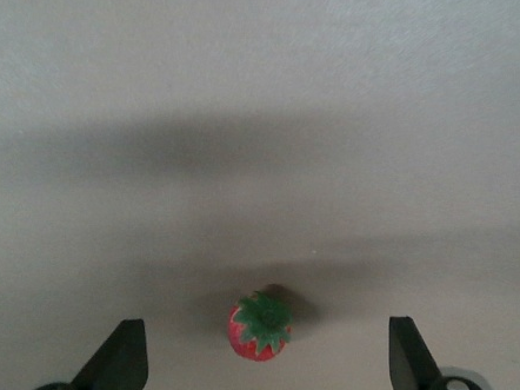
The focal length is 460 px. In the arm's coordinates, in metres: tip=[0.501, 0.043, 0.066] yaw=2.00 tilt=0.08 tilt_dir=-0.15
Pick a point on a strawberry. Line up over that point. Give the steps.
Strawberry: at (260, 319)
Spot straight below the gripper: (281, 255)
Gap right in the picture ~ -0.010 m
Gap up in the picture ~ -0.026 m
Picture right, in the arm's axes = (cos(yaw), sin(yaw)) = (cos(2.00), sin(2.00)) = (-0.416, 0.909)
Picture up, in the arm's axes = (-sin(yaw), cos(yaw)) = (-0.909, -0.416)
Move = gap right * picture right + gap up * picture up = -0.010 * (-0.416, 0.909) + (-0.026) * (-0.909, -0.416) = (0.028, 0.002) m
New position = tip + move = (0.501, 0.043) + (0.028, 0.002) = (0.529, 0.045) m
Distance to move = sqrt(0.028**2 + 0.002**2) = 0.028 m
Lined up already (within 0.02 m)? 0.028 >= 0.02, so no
